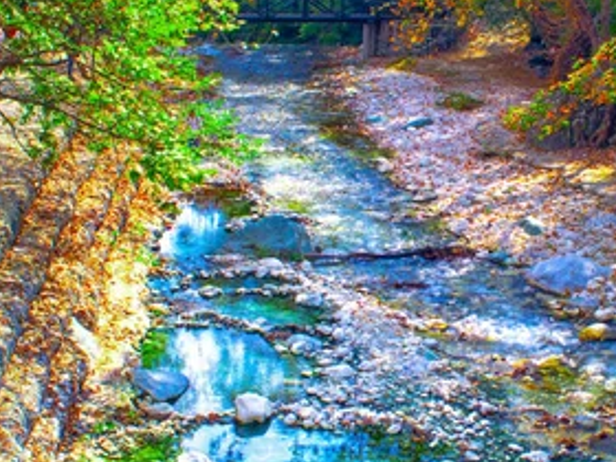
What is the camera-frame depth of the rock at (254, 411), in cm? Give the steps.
Opposite edges: (234, 408), (273, 408)
Physical span across the view ~ 33.8 cm
Span in pixels = 273 - 234 = 39 px
Focal length ~ 1180 px
Depth = focal length * physical span / span in pixels = 1180 * 33.8 / 39 = 1022.7 cm
